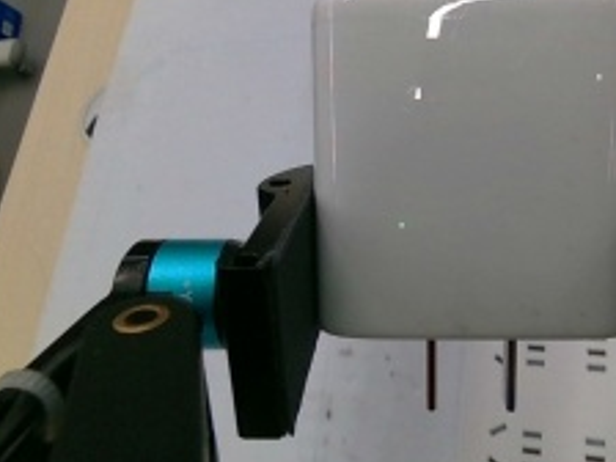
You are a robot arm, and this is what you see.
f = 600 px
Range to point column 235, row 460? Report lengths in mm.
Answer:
329mm
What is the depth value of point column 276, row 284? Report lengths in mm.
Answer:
76mm
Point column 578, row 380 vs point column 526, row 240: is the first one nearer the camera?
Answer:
no
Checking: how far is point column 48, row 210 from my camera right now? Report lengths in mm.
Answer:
463mm
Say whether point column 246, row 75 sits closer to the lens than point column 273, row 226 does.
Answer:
no
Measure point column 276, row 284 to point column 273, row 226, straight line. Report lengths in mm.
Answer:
12mm
